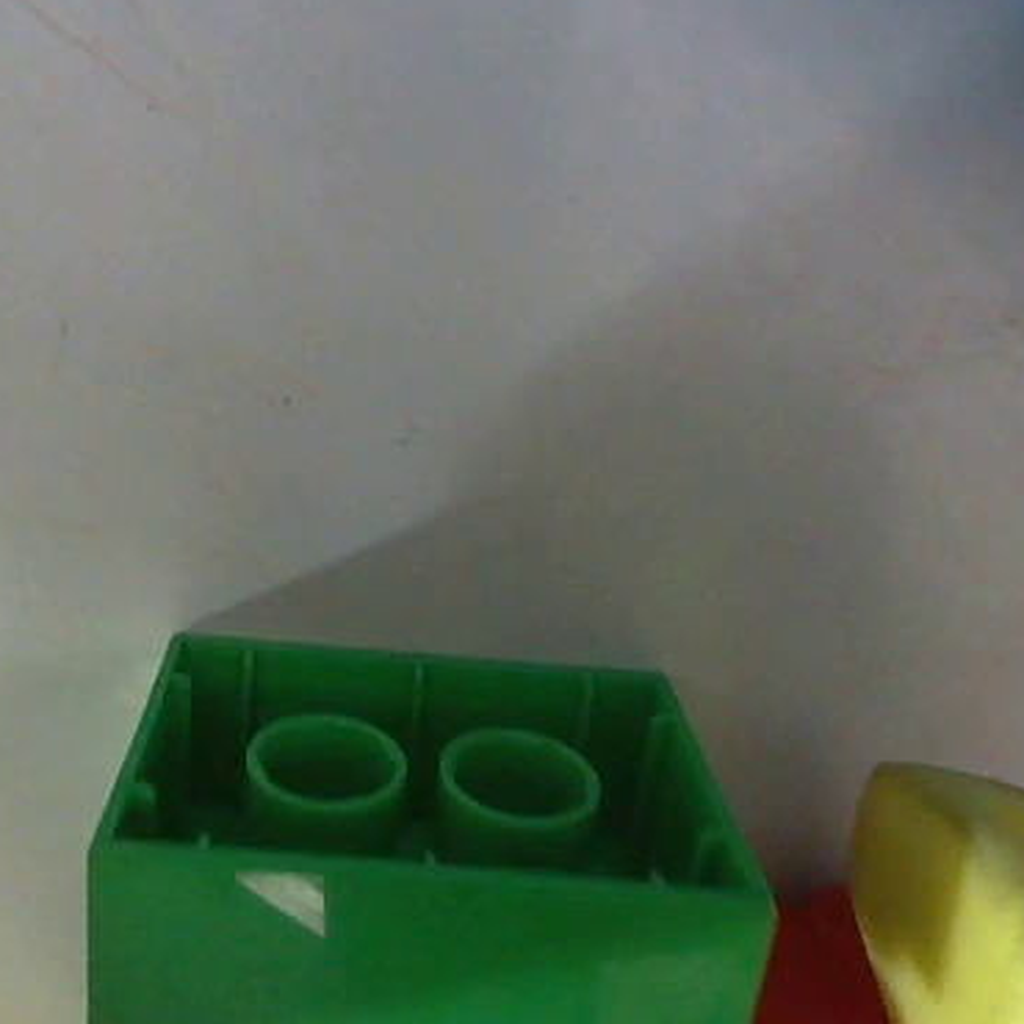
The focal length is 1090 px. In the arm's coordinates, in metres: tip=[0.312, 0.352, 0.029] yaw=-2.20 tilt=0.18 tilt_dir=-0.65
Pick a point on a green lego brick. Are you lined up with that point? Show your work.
Green lego brick: at (383, 870)
Going straight down, the gripper lands at: (378, 817)
Gap right in the image ≈ 0.000 m
Gap up in the image ≈ 0.009 m (measured in the arm's xy plane; from this camera angle, the point appears below the landing spot)
Image right, in the arm's axes = (cos(yaw), sin(yaw)) = (cos(-2.20), sin(-2.20)) = (-0.589, -0.808)
Image up, in the arm's axes = (-sin(yaw), cos(yaw)) = (0.808, -0.589)
Move = gap right × image right + gap up × image up = 0.000 × (-0.589, -0.808) + 0.009 × (0.808, -0.589) = (0.007, -0.005) m
Target = tip + move = (0.312, 0.352) + (0.007, -0.005) = (0.319, 0.347) m
Distance to move = √(0.007² + (-0.005)²) = 0.009 m
Lined up (within 0.02 m)? 0.009 < 0.02, so yes
